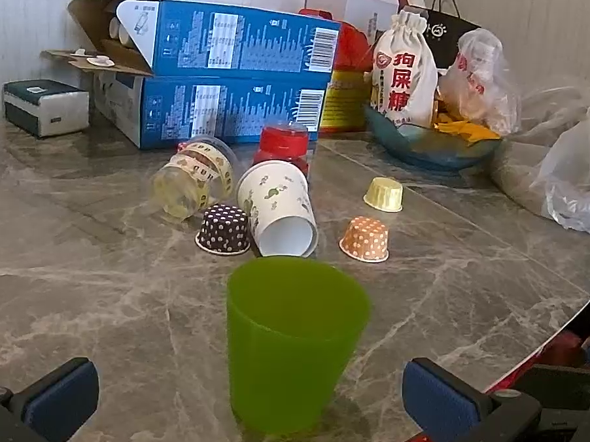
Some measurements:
Cutting a taut straight cable from the camera to each object, which object, the dark dotted small cup @ (225, 225) or the green plastic cup @ (298, 317), gets the shorter cable?
(a) the green plastic cup (b) the dark dotted small cup
Answer: (a) the green plastic cup
If someone said the green plastic cup @ (298, 317) is nearer the camera than the dark dotted small cup @ (225, 225), would they be wrong or right?
(a) right (b) wrong
Answer: (a) right
